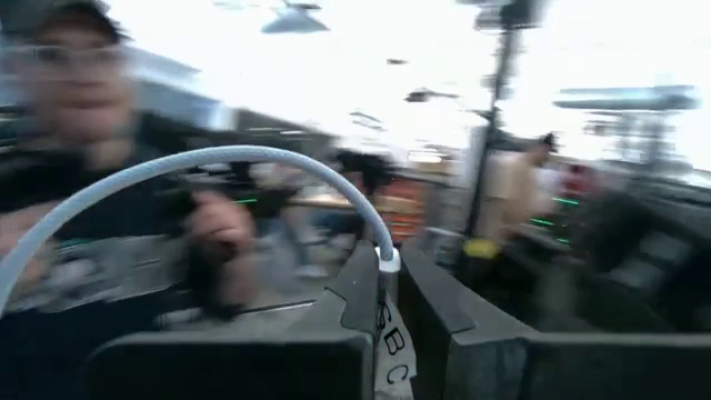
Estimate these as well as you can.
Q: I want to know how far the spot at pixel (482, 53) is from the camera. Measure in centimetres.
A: Around 348 cm.
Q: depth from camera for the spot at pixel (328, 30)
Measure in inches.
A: 142 in.
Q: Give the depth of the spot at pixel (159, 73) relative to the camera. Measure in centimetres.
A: Approximately 351 cm.
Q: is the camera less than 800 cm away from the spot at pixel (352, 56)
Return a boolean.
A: true
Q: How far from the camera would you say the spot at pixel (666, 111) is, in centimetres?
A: Roughly 325 cm from the viewpoint.
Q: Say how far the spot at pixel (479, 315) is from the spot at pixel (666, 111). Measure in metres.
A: ~4.34 m
